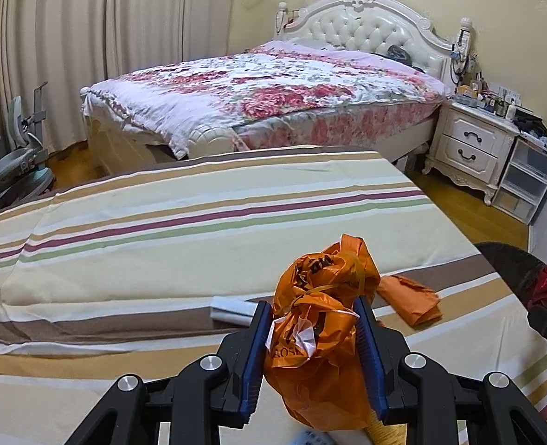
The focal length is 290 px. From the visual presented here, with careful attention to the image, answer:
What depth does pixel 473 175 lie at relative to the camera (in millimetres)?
1471

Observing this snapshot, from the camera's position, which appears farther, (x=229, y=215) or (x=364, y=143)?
(x=364, y=143)

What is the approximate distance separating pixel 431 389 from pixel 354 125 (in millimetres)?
959

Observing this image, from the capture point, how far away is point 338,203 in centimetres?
32.2

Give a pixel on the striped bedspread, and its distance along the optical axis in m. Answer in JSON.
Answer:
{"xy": [169, 223], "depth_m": 0.300}

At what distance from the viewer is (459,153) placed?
1492mm

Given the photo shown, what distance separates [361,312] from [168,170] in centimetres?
36.3

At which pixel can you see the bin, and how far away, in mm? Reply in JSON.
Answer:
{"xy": [505, 259], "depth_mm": 366}

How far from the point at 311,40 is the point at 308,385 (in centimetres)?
271.9

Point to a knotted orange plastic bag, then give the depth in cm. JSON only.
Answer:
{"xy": [324, 343], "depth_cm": 8.8}

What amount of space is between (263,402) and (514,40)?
238.3 cm

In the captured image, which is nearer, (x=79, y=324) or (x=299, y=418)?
(x=299, y=418)

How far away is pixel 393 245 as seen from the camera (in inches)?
10.44

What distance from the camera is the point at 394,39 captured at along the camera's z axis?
1.738m

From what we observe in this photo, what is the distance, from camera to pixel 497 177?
1.362 m

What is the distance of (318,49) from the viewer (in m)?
2.017

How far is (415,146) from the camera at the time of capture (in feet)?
4.880

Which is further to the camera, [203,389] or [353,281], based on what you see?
[353,281]

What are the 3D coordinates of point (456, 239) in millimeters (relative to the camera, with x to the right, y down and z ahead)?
(203, 18, 270)

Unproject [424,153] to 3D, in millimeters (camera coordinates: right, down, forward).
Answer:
(985, -473, 1656)
